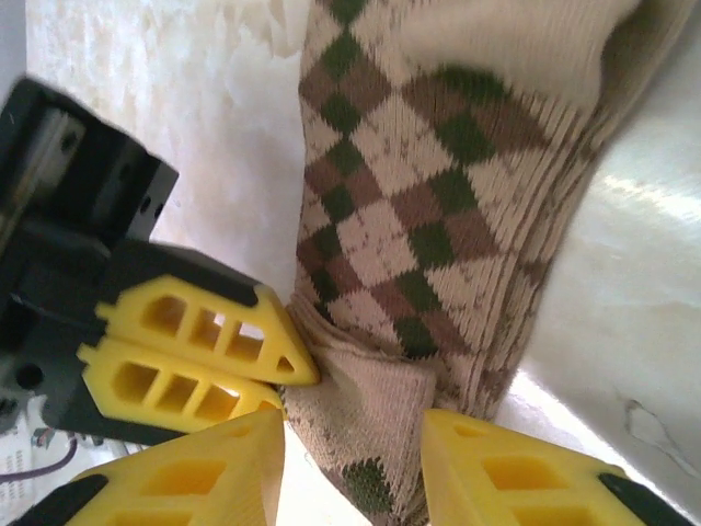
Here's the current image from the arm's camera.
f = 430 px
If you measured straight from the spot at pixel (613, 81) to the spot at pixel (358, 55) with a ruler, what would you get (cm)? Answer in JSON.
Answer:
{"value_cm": 7.1}
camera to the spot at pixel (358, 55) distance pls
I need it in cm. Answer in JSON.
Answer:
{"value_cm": 12.8}
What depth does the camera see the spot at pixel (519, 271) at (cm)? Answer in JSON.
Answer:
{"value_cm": 10.1}
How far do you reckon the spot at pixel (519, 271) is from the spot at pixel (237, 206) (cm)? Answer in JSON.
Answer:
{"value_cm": 13.5}
